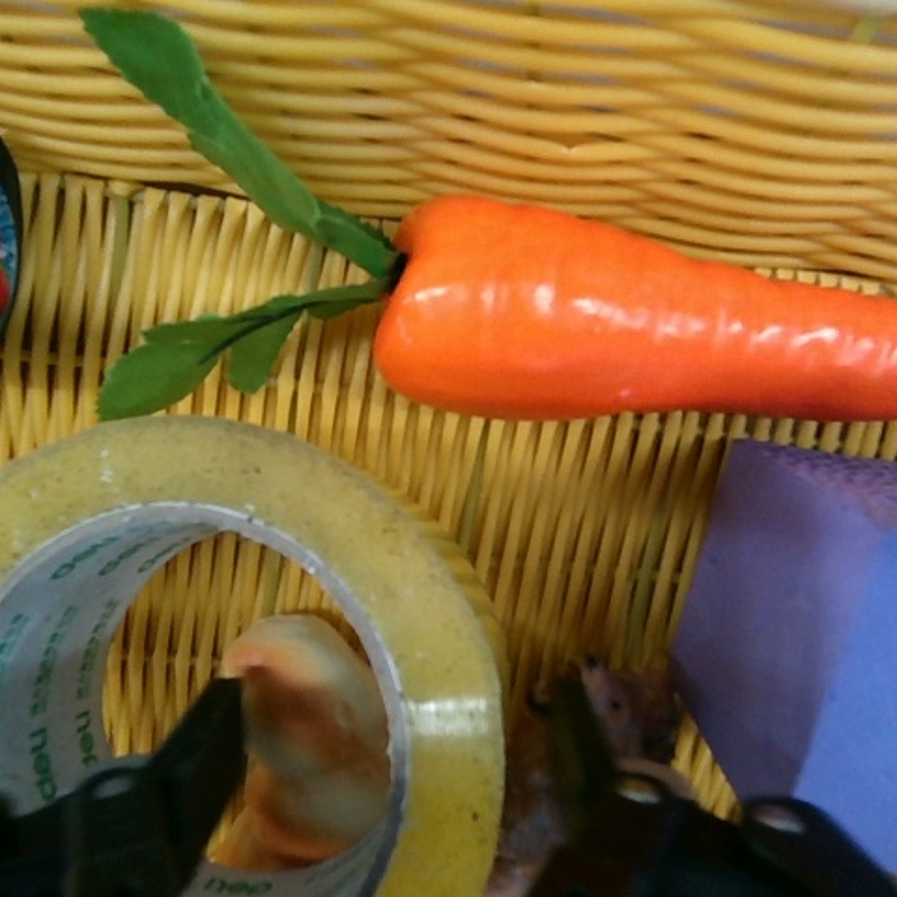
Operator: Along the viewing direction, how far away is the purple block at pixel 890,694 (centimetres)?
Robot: around 11.9 cm
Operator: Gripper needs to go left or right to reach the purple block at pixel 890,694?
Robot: right
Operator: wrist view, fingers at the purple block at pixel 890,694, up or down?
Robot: up
